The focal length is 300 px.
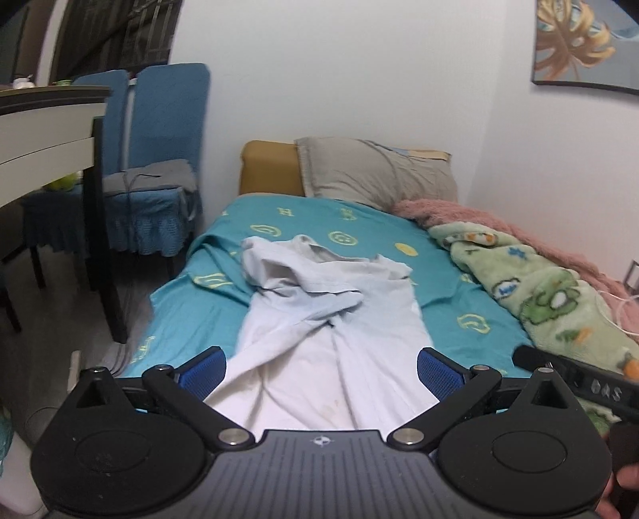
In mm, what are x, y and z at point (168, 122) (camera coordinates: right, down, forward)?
(-674, -687, 1057)

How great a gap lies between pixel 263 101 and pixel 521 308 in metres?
1.222

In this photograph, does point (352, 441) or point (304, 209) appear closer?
point (352, 441)

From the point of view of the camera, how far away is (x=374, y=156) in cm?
108.8

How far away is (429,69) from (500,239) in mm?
908

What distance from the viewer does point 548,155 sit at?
0.824 metres

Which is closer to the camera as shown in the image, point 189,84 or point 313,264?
point 313,264

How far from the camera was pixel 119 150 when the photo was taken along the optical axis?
1.053 meters

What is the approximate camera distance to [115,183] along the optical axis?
0.836 m

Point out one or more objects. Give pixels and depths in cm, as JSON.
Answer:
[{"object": "teal bed sheet", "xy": [459, 303], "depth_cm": 62.6}, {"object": "gray pillow", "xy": [375, 173], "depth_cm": 108.0}]

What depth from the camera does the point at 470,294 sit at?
0.664 meters

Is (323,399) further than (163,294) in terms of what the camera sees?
No

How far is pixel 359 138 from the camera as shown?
1220 millimetres

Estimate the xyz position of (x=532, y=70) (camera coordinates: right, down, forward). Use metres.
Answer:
(0.908, -0.892, 0.788)

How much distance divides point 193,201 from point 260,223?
1.385ft

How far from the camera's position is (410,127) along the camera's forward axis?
1.205m

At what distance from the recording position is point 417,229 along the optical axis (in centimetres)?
101.8

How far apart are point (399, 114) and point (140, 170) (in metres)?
1.156
